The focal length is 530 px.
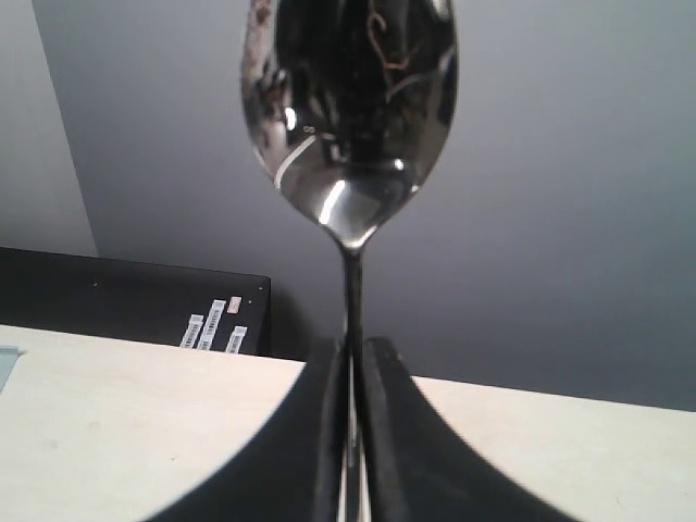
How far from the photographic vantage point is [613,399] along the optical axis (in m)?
1.04

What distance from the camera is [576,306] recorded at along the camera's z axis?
2.936 ft

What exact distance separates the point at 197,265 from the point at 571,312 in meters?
0.64

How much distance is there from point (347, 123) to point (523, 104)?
643mm

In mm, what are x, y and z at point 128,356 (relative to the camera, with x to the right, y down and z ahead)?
(-211, 116, 524)

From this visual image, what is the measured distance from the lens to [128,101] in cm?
73.3

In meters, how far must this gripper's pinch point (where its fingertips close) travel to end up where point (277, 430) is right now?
0.04

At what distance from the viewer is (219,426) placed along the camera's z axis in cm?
47.2

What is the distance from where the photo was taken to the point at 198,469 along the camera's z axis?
0.44m

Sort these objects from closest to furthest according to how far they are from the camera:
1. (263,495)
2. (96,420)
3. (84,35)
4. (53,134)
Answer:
1. (263,495)
2. (96,420)
3. (84,35)
4. (53,134)

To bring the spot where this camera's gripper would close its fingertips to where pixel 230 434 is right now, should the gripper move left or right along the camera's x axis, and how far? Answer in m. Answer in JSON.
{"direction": "left", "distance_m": 0.102}

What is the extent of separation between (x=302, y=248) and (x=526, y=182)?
36.0cm

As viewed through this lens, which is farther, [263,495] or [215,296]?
[215,296]

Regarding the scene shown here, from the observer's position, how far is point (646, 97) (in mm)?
665

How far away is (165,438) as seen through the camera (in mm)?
458

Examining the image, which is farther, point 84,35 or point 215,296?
point 215,296

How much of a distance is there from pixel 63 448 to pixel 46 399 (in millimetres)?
56

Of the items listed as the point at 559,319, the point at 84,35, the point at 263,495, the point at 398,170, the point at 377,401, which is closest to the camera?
the point at 263,495

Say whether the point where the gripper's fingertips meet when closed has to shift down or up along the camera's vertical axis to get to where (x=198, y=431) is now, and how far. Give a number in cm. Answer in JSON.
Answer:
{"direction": "down", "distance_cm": 13.7}

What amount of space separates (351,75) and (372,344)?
0.05 meters

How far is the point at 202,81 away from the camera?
0.70 meters

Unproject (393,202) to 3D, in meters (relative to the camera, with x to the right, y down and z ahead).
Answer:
(0.010, -0.007, 0.110)

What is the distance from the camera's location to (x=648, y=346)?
0.93 meters

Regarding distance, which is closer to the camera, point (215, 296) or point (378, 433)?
point (378, 433)

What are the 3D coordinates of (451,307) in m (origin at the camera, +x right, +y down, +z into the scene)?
(0.184, 0.122, 0.929)

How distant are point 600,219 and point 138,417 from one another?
2.165 feet

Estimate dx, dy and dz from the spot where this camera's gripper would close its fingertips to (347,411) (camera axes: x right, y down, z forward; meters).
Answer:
(-0.001, -0.001, -0.025)
